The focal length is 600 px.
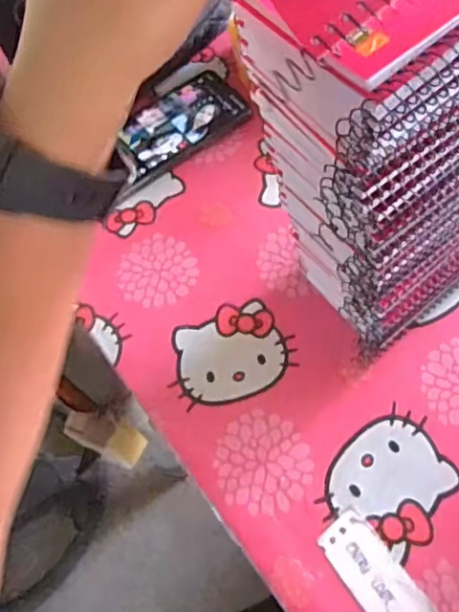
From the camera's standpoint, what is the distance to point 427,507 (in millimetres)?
395

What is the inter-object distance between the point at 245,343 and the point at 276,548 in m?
0.137

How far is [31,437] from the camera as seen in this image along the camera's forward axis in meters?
0.304

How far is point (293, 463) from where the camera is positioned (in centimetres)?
42.2

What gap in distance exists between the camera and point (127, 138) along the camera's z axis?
553 mm

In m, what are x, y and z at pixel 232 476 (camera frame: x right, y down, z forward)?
(0.005, 0.110, 0.426)

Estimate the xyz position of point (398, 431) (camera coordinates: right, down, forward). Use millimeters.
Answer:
(116, 84, 418)

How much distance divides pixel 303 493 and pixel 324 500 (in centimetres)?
1.4

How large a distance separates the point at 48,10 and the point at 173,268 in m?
0.328

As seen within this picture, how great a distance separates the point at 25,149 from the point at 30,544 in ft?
3.845

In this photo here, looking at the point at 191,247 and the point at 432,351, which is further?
the point at 191,247

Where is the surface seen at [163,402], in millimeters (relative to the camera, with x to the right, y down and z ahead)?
(-44, 66, 457)

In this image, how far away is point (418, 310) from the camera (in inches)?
17.07

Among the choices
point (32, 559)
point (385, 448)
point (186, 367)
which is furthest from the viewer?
point (32, 559)

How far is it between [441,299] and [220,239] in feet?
0.608

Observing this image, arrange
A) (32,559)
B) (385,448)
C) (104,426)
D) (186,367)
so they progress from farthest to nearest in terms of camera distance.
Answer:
(32,559) → (104,426) → (186,367) → (385,448)

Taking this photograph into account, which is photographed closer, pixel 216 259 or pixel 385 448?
pixel 385 448

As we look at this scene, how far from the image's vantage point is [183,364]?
465 millimetres

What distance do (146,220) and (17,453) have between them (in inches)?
10.56

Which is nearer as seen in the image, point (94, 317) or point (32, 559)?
point (94, 317)

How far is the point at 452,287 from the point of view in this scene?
17.53 inches

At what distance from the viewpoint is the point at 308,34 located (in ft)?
0.651

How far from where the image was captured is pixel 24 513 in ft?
4.000
